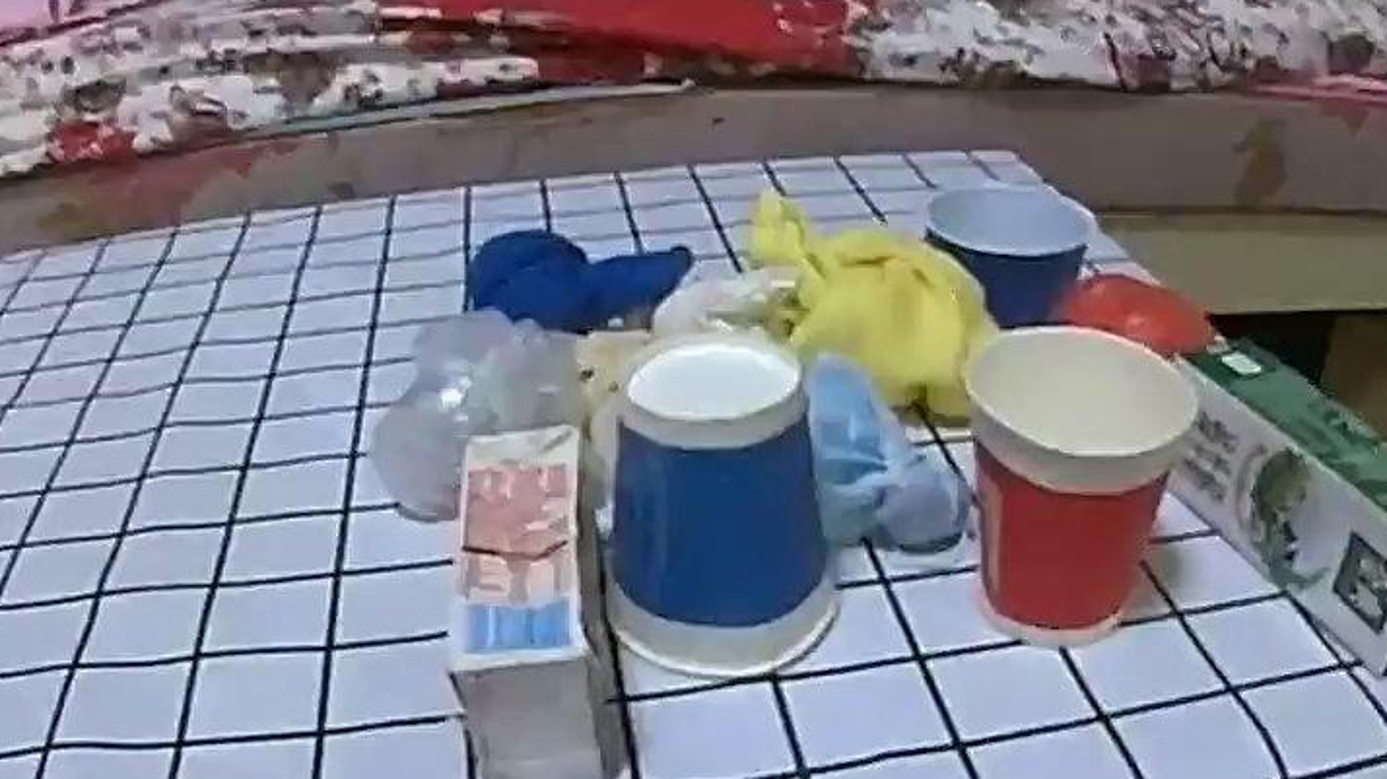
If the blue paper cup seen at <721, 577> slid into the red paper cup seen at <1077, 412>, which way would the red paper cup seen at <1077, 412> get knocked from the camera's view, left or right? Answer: right
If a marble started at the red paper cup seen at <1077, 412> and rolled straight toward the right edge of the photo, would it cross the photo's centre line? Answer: no
